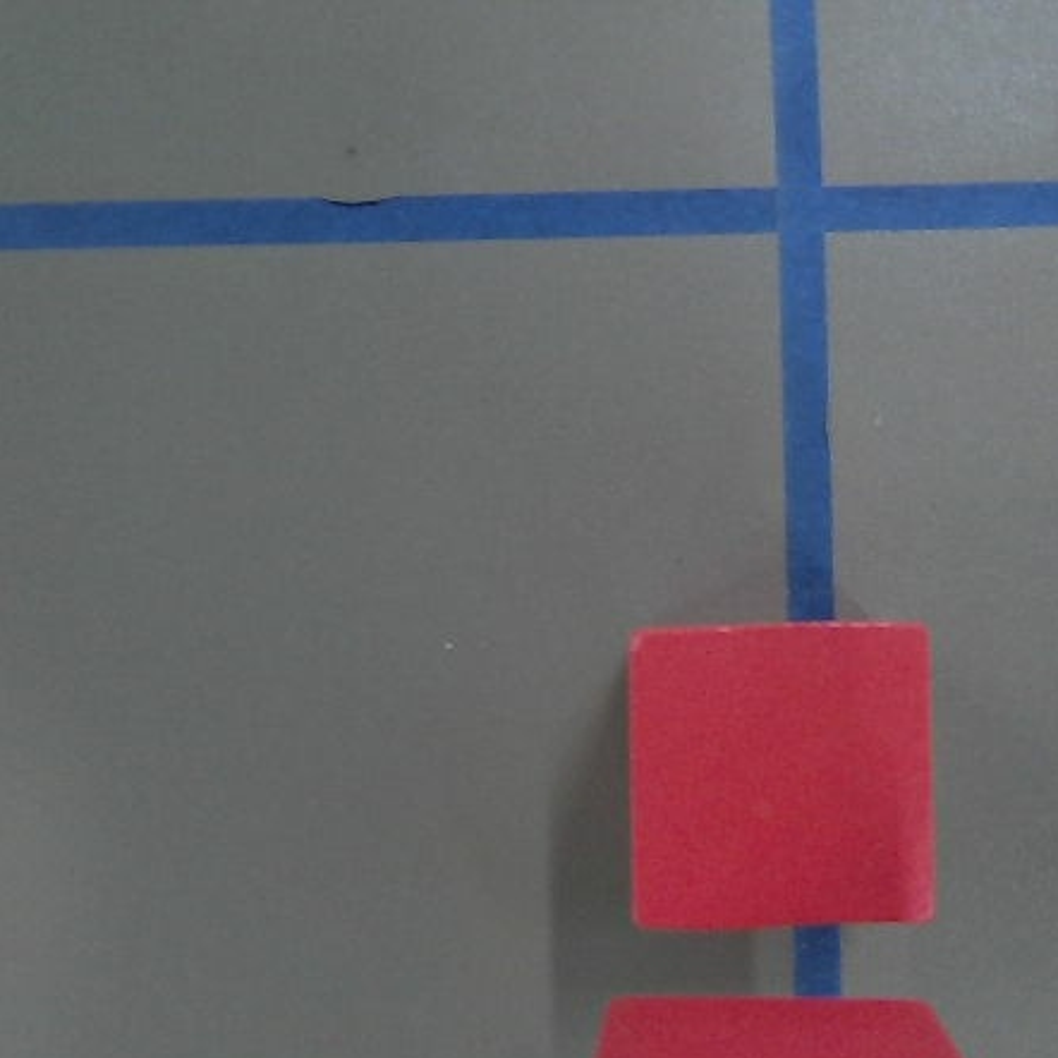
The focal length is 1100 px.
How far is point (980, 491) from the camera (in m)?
0.23
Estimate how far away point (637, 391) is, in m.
0.24
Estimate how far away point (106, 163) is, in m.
0.24
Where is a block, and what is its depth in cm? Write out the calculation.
Position in the image: (779, 740)
Opposite edges: (778, 626), (785, 925)
Apparent size = √((785 − 778)² + (925 − 626)²) = 299 px
Real size ≈ 4.9 cm
Distance = focal length × real size / apparent size = 1100 × 4.9 / 299 = 18.0 cm
